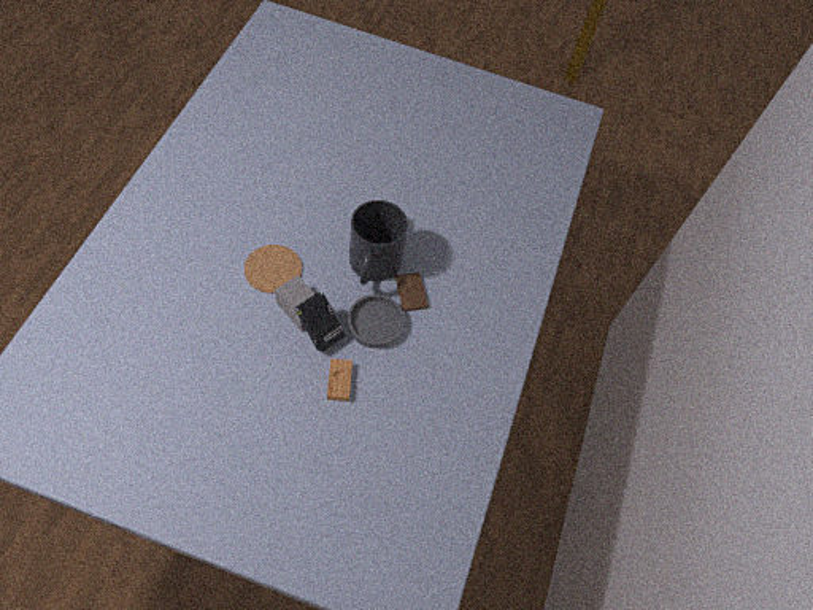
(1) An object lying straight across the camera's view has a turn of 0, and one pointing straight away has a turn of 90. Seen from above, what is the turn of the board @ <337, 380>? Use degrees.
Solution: 88
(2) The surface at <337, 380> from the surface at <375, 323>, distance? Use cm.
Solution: 11.7
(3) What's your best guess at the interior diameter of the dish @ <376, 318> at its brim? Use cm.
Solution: 7.9
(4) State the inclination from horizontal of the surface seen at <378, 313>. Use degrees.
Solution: 0
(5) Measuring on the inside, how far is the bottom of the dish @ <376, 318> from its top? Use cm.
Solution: 1.3
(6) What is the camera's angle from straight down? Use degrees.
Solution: 31
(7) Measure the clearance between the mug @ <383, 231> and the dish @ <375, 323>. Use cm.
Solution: 1.6
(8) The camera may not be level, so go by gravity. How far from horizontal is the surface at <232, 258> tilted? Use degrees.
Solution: 0
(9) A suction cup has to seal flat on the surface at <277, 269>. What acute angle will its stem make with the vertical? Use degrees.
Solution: 0
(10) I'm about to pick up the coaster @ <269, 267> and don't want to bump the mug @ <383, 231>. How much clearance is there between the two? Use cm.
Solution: 7.7
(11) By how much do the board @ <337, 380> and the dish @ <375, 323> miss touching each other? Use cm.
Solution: 3.4
